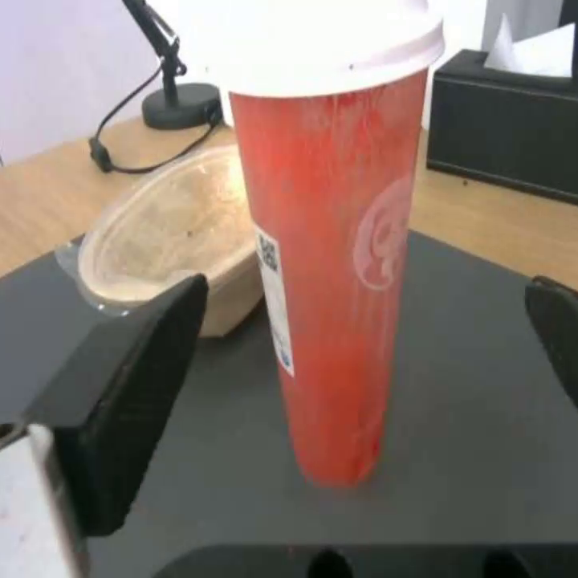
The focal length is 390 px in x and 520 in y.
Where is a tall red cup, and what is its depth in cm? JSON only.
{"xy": [328, 161], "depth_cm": 13.1}
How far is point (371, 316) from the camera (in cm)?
17.3
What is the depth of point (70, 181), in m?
0.546
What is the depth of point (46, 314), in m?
0.345
